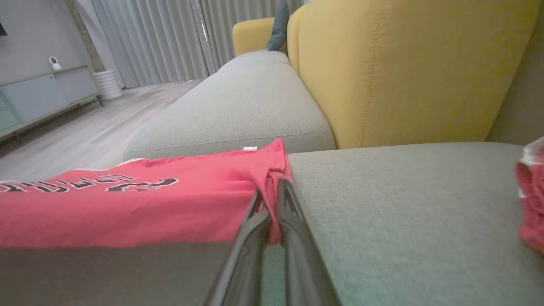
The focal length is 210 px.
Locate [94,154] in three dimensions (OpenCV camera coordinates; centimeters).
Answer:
(-118.7, -10.5, 136.7)

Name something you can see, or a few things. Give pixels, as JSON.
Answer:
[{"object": "garment", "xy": [128, 208]}]

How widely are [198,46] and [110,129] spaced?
2184 millimetres

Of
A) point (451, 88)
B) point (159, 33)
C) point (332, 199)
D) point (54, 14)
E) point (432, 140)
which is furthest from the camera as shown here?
point (159, 33)

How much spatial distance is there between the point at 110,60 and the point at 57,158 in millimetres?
2788

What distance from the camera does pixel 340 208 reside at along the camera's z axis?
0.210 metres

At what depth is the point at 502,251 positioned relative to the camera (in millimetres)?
155

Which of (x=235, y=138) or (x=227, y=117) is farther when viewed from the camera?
(x=227, y=117)

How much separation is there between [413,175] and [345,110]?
0.265 m

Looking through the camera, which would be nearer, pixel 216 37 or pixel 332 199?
pixel 332 199

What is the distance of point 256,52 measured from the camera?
2.353 m

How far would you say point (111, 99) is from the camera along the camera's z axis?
286.8 cm

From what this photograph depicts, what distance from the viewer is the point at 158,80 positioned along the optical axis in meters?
3.527

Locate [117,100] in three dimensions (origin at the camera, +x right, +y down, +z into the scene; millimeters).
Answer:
(-2124, -950, 2813)

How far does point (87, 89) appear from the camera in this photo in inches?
94.60

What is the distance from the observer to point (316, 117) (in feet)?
1.809

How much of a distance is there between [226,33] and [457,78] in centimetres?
355.7

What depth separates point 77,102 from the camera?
227.5cm
